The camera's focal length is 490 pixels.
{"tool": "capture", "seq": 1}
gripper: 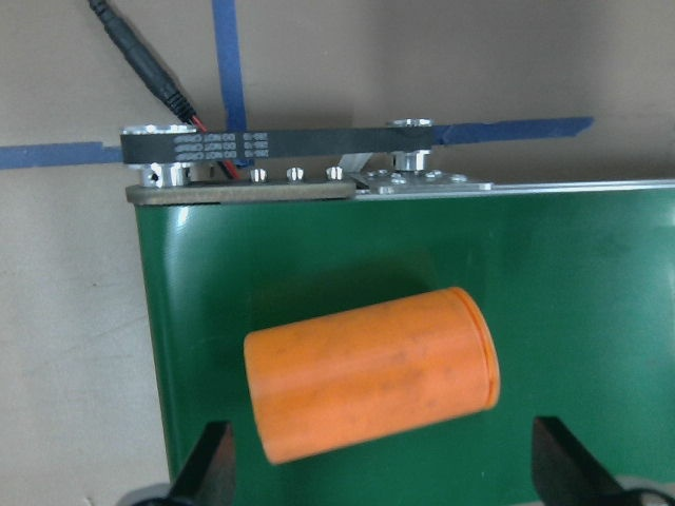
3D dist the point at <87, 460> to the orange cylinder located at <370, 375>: 20.0 cm
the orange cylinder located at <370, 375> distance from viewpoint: 16.0 cm
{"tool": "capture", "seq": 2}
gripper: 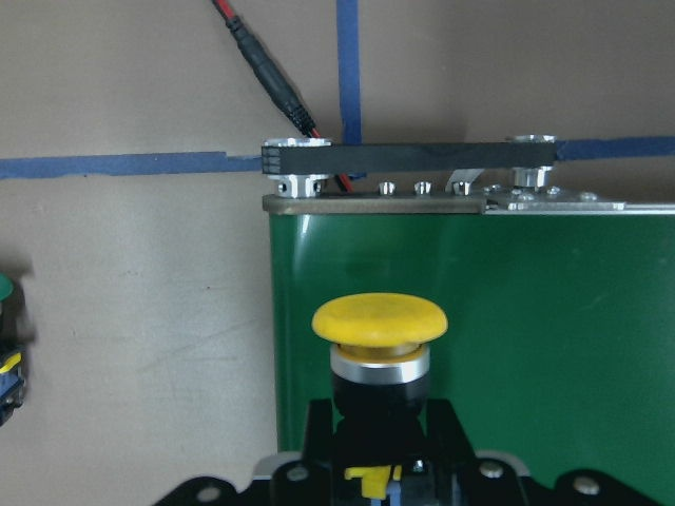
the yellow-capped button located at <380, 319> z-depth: 14.0 cm
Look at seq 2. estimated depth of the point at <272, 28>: 22.8 cm
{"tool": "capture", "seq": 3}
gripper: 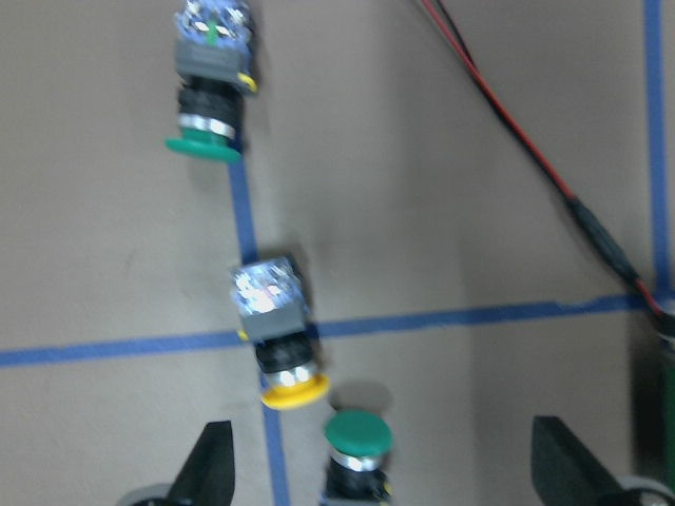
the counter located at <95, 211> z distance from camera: 28.0 cm
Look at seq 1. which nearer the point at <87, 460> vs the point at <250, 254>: the point at <250, 254>
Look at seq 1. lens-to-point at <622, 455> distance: 23.2 cm
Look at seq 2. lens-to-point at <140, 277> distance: 25.5 cm
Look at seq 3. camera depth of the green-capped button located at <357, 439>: 26.5 cm
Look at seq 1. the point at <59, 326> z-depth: 24.8 cm
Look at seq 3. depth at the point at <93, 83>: 27.2 cm
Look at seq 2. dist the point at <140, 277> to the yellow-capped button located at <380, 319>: 16.3 cm
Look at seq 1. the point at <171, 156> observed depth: 16.6 cm
